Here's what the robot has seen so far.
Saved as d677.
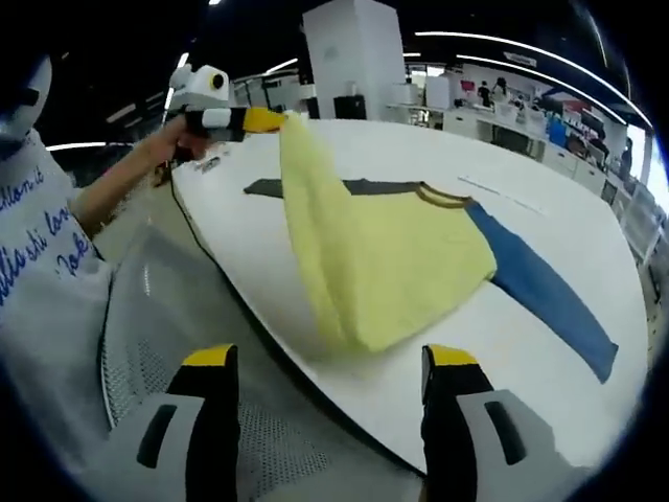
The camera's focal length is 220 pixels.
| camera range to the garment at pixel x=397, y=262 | 29.6 centimetres |
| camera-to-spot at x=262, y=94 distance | 502.1 centimetres |
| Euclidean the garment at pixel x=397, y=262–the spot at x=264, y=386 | 23.2 centimetres |
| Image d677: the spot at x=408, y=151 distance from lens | 68.0 centimetres |
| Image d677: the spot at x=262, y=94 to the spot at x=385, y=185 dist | 668.6 centimetres |
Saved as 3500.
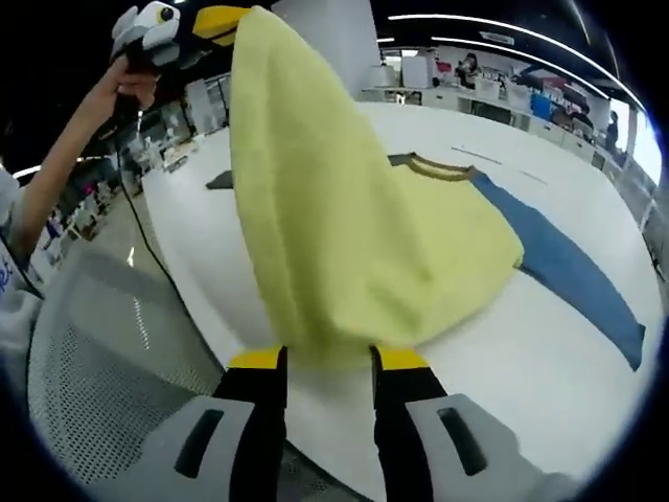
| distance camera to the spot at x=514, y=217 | 22.8 centimetres |
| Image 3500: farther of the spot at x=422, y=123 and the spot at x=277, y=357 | the spot at x=422, y=123 |
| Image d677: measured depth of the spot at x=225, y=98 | 22.5 centimetres |
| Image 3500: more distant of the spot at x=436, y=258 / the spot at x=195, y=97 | the spot at x=195, y=97 |
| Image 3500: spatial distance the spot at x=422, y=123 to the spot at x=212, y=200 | 65.6 centimetres |
